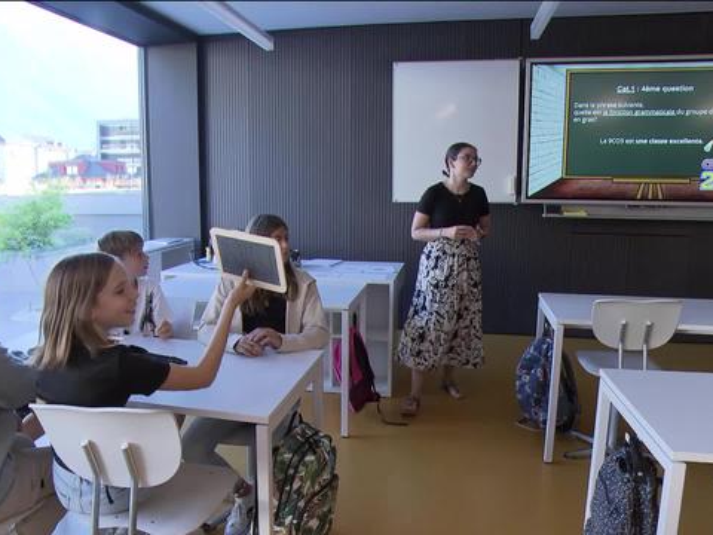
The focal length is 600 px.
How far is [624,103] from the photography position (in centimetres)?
396

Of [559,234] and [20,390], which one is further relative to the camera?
[559,234]

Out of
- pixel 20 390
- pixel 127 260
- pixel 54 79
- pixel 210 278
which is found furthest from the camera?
pixel 210 278

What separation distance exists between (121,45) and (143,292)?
245 cm

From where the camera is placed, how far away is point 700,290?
13.7 feet

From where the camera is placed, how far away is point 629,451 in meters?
1.55

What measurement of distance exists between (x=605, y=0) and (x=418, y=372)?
2.53 metres

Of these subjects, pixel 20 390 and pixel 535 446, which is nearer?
pixel 20 390

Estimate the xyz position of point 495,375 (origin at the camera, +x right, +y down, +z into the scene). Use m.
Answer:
(0.81, 0.64, 3.59)

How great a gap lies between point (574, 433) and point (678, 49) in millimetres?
2664

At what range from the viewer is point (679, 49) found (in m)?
3.96

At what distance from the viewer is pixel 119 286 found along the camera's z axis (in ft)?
4.32

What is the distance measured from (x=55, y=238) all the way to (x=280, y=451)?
2097 mm

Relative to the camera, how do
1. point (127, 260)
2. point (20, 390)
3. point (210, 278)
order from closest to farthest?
1. point (20, 390)
2. point (127, 260)
3. point (210, 278)

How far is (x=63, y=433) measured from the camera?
122cm

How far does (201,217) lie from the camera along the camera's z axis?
14.7 ft

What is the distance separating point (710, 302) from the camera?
9.35ft

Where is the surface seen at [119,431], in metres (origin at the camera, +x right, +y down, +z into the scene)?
(-0.48, 0.33, 1.19)

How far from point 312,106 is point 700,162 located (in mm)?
2566

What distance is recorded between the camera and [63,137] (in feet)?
9.93

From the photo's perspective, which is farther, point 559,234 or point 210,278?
point 559,234

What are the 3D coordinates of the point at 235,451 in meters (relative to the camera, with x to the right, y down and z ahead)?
(-0.52, 0.78, 2.52)

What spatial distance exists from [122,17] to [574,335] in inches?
140
